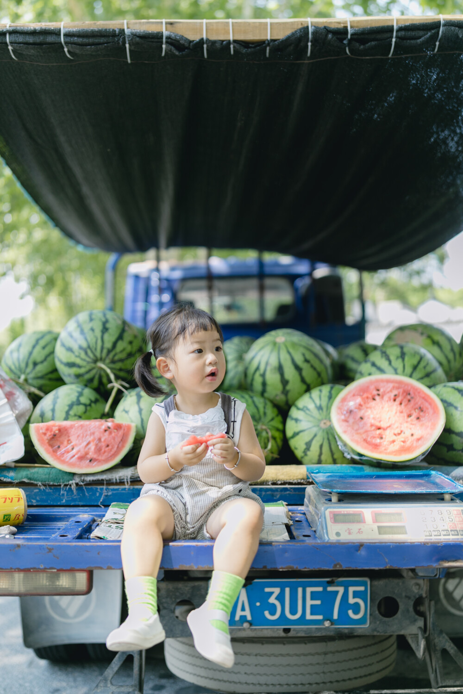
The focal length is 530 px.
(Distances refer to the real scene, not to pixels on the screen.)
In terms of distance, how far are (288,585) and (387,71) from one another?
223cm

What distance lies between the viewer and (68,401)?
307 cm

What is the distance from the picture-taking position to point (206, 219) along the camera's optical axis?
477 cm

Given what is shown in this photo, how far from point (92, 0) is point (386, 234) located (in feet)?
31.7

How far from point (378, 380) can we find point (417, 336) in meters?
1.12

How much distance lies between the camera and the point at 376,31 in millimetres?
2135

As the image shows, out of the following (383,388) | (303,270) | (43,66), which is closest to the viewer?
(43,66)

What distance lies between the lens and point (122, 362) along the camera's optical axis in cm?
347

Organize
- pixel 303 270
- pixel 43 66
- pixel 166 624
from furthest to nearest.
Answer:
pixel 303 270, pixel 43 66, pixel 166 624

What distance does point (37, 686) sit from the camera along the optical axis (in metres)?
2.66

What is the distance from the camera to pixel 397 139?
2.94 m

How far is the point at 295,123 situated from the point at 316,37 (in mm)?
705

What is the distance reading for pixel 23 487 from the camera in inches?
101

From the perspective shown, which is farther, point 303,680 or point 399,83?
point 399,83

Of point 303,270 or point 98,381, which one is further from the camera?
point 303,270

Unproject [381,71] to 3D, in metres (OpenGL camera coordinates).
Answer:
(0.68, 1.25, -2.41)

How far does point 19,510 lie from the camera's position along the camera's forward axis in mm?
2156

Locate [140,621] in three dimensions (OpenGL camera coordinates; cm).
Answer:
(-28, -84, -162)

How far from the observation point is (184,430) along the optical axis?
2193mm

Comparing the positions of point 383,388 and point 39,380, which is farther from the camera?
point 39,380

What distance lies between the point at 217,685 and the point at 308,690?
364mm

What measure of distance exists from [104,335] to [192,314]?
1479 mm

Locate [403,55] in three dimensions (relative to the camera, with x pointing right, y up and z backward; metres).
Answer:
(0.73, 1.24, -2.25)
